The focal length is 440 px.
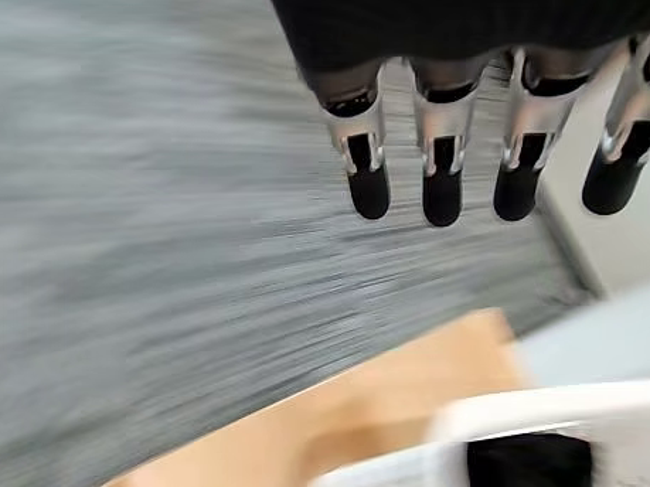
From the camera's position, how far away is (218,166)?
0.870 metres

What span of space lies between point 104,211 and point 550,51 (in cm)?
74.5

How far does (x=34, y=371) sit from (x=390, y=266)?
703 mm

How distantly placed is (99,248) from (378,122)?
66.5 cm

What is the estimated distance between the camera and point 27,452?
0.545 m

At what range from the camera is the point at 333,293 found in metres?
0.915

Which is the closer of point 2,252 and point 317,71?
point 317,71

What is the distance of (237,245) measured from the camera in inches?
32.63

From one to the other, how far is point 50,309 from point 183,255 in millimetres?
203

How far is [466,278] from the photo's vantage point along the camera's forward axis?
1.216 meters

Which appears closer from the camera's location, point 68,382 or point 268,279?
point 68,382

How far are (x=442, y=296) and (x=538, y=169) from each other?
3.364 ft

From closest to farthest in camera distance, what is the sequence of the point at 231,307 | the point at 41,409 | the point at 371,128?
the point at 371,128, the point at 41,409, the point at 231,307

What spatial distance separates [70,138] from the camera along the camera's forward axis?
729 mm

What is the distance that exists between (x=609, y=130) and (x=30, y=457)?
668mm

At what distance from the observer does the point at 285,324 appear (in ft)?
2.705

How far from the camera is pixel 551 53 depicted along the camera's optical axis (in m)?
0.068

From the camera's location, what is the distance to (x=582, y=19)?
0.055 meters

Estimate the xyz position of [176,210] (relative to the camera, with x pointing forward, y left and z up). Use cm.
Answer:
(78.5, 25.1, 5.6)

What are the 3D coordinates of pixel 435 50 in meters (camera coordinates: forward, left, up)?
(0.065, -0.016, 0.028)

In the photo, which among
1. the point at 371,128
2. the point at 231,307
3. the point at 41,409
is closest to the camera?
the point at 371,128

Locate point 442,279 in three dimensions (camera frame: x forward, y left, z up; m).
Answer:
(1.149, -0.313, -0.097)

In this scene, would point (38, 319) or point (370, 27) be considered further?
point (38, 319)
